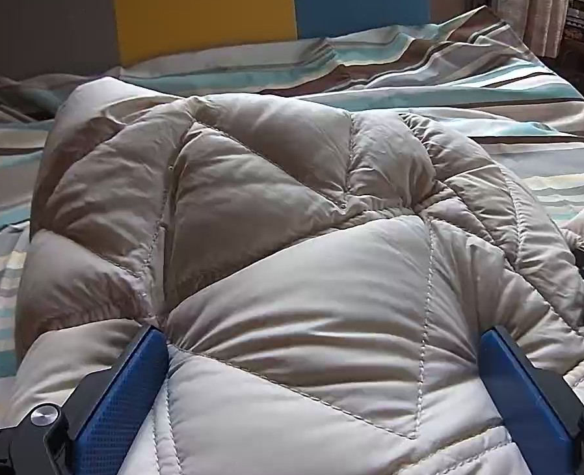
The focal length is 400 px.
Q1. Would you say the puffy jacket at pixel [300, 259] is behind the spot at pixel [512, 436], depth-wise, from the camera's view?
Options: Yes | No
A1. Yes

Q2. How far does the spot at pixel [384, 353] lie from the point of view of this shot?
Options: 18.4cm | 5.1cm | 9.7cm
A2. 9.7cm

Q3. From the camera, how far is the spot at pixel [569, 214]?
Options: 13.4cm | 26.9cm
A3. 26.9cm

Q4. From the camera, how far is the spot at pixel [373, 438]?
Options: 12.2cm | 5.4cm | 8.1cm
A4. 8.1cm

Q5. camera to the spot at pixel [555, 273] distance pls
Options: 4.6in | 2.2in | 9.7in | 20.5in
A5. 4.6in

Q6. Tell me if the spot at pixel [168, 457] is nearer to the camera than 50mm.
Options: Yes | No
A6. No

